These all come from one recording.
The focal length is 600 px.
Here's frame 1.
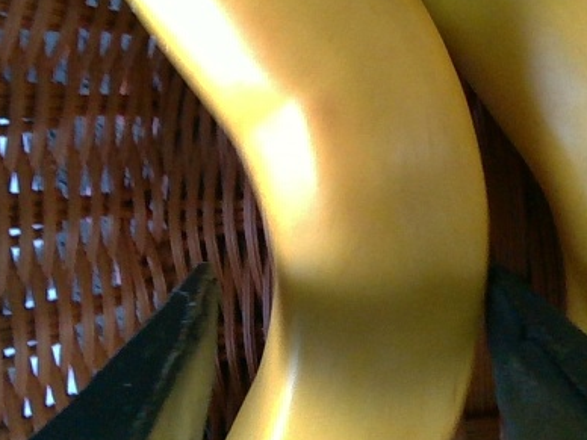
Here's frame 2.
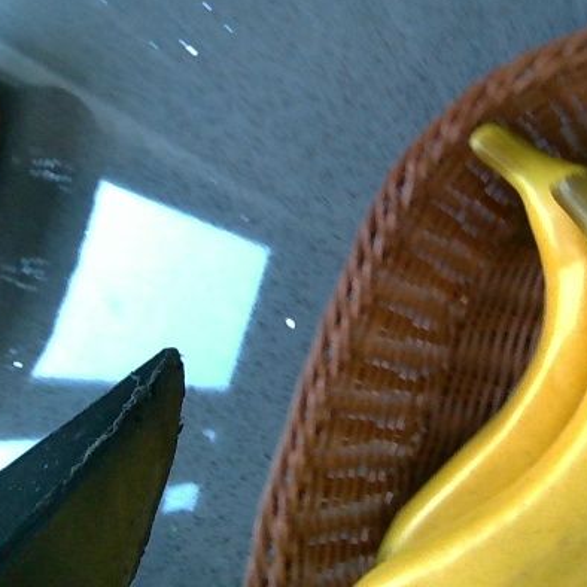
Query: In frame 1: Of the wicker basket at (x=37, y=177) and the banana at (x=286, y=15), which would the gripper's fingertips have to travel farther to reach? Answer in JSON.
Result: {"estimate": "wicker basket"}
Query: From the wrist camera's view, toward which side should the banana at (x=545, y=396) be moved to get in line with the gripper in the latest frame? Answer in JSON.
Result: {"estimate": "left"}
